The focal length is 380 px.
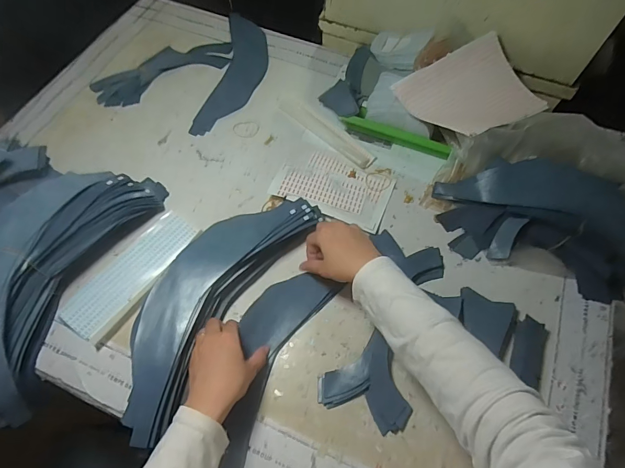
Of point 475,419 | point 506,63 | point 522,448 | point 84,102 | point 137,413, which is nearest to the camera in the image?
point 522,448

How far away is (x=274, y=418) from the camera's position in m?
0.467

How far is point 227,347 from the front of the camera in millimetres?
428

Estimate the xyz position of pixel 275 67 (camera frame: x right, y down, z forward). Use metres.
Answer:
(-0.072, -0.324, 0.742)

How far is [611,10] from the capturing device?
53.9cm

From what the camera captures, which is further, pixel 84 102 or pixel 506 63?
pixel 84 102

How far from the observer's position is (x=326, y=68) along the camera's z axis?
74.3 cm

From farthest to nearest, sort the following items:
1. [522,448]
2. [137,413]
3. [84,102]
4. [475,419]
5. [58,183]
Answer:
[84,102]
[58,183]
[137,413]
[475,419]
[522,448]

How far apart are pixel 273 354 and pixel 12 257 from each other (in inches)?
12.94

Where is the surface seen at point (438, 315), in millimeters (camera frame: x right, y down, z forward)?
(125, 81, 382)

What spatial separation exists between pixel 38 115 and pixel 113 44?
0.213 metres

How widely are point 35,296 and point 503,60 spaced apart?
75.6 cm

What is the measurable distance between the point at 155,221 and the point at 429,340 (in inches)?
16.71

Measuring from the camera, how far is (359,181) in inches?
24.50

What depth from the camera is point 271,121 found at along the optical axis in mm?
678

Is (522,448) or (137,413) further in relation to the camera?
(137,413)

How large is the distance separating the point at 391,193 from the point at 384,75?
0.202 m

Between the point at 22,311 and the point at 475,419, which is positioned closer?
the point at 475,419

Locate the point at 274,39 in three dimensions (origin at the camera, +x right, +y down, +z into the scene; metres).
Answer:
(-0.076, -0.395, 0.776)

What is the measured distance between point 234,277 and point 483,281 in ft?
1.161

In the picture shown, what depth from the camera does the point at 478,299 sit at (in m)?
0.517

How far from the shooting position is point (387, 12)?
2.261 ft

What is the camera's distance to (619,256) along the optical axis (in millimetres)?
525
